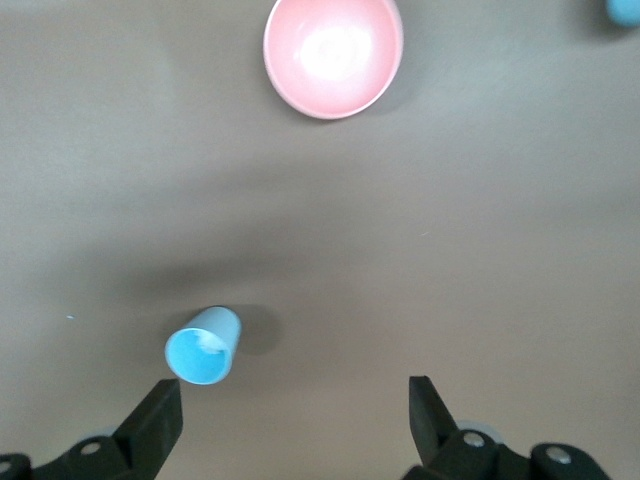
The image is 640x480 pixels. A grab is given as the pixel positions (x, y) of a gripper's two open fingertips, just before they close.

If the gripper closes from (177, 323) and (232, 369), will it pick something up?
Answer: Yes

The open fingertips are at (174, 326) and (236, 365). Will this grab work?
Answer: Yes

